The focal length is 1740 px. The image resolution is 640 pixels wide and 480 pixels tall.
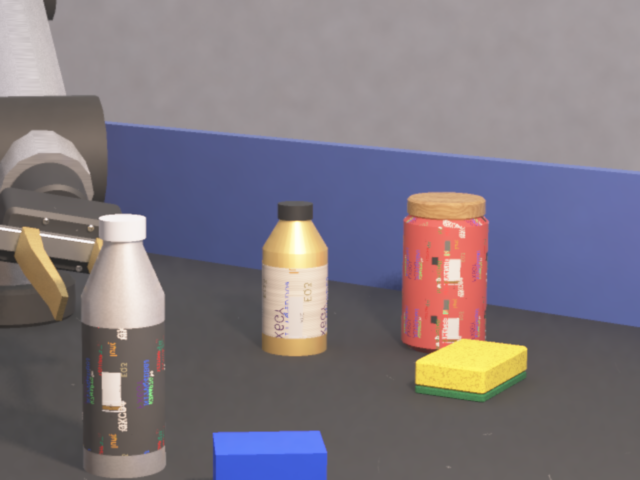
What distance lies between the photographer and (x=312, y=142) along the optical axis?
5.919 feet

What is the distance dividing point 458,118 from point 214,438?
3.30 m

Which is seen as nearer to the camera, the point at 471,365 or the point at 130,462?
the point at 130,462

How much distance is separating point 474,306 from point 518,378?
0.11 metres

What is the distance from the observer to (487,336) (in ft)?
5.10

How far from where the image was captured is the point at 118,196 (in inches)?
77.57

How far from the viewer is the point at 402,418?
1284mm

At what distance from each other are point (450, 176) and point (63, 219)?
53.4cm

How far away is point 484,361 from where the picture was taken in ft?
4.43

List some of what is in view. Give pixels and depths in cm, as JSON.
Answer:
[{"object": "bottle", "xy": [294, 284], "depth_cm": 146.4}, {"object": "sponge", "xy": [471, 370], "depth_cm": 132.9}]

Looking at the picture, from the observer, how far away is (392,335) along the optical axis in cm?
155.5

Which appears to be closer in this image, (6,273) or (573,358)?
(573,358)

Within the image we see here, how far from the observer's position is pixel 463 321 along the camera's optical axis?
4.842ft

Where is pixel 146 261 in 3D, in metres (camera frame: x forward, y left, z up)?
(1.132, 0.113, -0.014)

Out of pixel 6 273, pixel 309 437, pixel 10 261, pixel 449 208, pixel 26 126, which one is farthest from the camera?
pixel 6 273

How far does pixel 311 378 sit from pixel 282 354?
0.08 meters

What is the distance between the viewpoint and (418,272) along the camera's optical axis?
4.840 ft

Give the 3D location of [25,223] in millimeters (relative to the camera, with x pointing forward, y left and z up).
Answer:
(1264, 214, 12)
